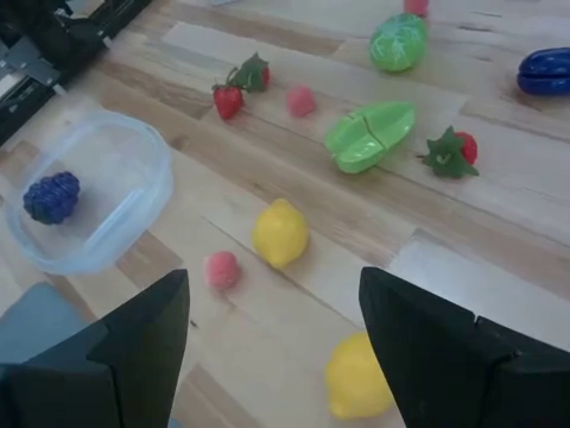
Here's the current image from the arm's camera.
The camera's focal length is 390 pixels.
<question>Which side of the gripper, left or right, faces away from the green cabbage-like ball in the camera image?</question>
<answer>Left</answer>
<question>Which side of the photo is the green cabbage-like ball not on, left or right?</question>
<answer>Left</answer>
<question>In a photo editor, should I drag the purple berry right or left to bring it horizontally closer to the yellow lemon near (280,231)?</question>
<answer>Right</answer>
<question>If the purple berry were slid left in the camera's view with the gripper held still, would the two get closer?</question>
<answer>No</answer>
